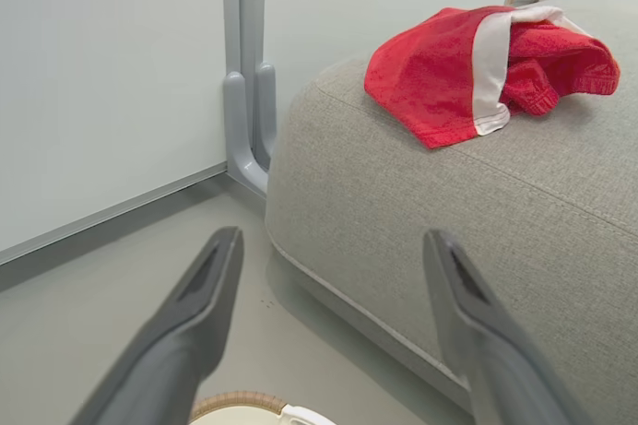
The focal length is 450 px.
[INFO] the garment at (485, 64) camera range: 37.5cm
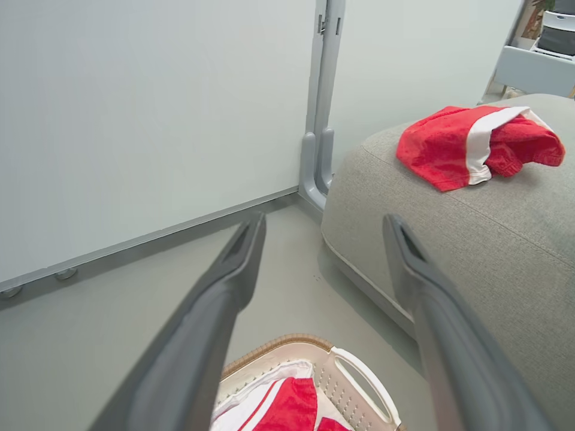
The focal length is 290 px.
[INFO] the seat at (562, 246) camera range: 34.3cm
